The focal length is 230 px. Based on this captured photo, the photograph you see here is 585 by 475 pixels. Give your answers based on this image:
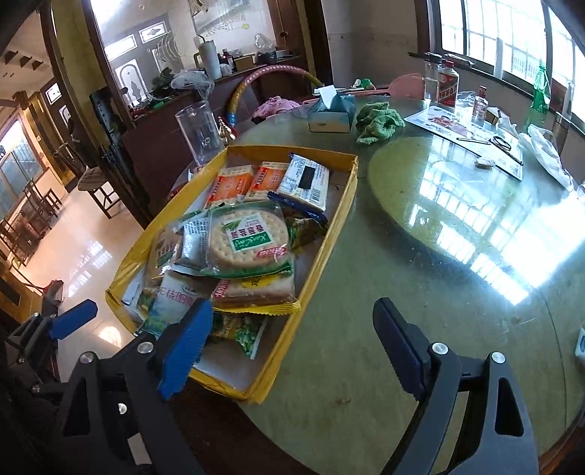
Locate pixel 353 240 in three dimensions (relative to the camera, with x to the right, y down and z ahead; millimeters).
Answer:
(78, 3, 288)

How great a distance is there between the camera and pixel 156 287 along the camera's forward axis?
208mm

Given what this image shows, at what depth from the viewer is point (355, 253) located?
276 millimetres

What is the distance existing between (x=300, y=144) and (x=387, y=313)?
0.39 m

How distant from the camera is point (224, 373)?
163 mm

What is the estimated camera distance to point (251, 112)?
1.24 metres

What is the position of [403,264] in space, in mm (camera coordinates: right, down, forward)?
(135, 32, 256)

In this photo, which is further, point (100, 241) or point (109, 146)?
point (100, 241)

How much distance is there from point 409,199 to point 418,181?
4.7 cm

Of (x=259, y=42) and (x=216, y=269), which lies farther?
(x=259, y=42)

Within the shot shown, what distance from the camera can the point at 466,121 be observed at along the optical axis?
1.467 ft

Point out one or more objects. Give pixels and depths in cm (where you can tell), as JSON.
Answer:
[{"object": "clear glass jug", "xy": [200, 132]}, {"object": "shallow yellow-rimmed box", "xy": [317, 263], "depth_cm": 19.5}, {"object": "round cracker pack", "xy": [249, 238], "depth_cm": 20.0}, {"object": "green glass-topped table", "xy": [444, 255]}, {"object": "green cloth", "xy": [376, 122], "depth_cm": 37.8}, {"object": "tissue box", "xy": [332, 111], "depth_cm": 39.5}]

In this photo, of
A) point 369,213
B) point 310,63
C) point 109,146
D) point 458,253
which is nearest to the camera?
point 458,253

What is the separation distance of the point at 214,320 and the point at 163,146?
3.859 ft

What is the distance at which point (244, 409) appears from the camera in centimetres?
17.9

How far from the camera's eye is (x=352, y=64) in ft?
4.66

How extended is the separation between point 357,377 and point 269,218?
17.9 cm

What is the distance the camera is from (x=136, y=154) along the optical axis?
94.6cm
